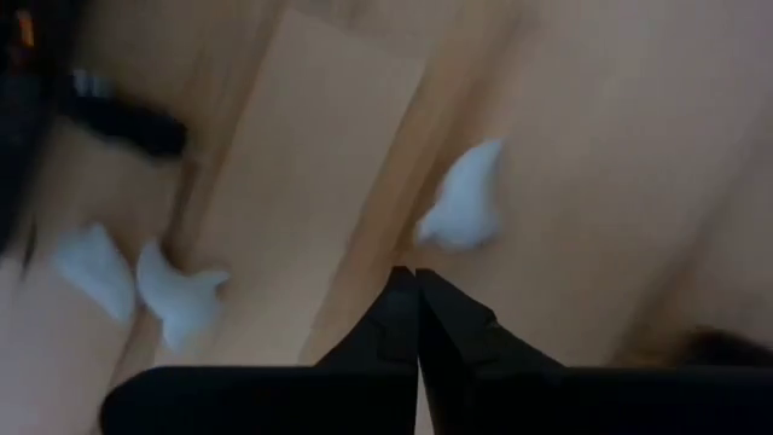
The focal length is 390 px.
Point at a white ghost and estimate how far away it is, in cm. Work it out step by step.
Location: (460, 222)
Opposite edges: (457, 250), (460, 159)
Span in the image = √((460 - 457)² + (250 - 159)²) = 91 px
Actual span ≈ 2.7 cm
Distance = focal length × actual span / span in the image = 390 × 2.7 / 91 = 11.6 cm
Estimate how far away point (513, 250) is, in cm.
11.5
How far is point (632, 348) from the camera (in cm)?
12.1
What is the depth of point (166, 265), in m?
0.12
